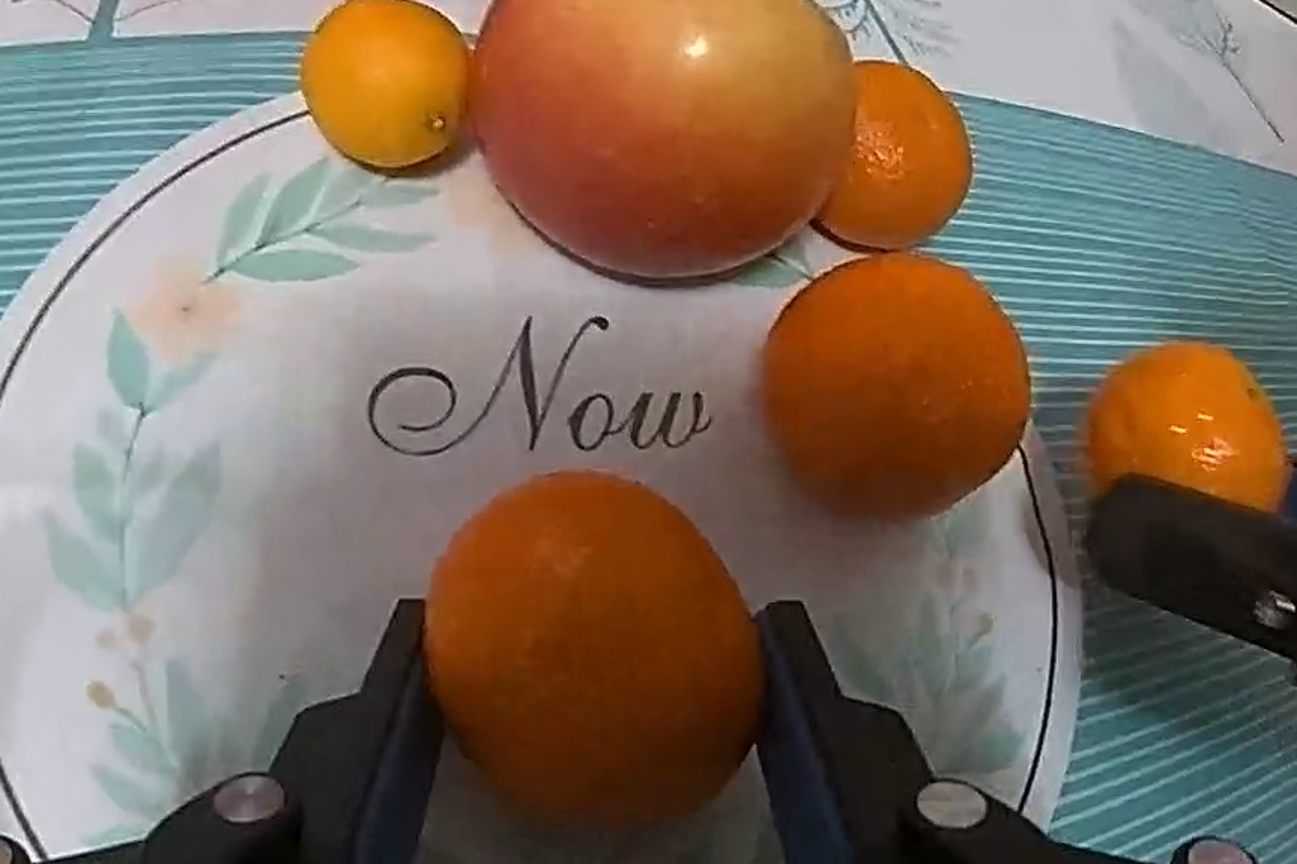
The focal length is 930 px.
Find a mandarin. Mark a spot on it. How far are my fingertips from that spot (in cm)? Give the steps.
Where the fingertips would meet: at (583, 636), depth ≈ 13.1 cm
Mandarin: at (592, 643), depth ≈ 9.2 cm
Forward = object depth - fingertip depth = 9.2 - 13.1 = -3.9 cm
Right of the fingertips ≈ 0.1 cm
Down from the fingertips ≈ -1.0 cm
Distance = √(forward² + right² + down²) = √((-3.9)² + 0.1² + (-1.0)²) = 4.0 cm
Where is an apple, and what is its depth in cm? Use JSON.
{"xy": [663, 117], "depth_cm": 13.1}
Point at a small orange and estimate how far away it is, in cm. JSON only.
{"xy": [385, 80], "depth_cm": 15.3}
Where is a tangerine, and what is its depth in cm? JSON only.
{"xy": [896, 155], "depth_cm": 16.6}
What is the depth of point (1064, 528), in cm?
16.6
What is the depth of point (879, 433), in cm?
13.2
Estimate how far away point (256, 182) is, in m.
0.166
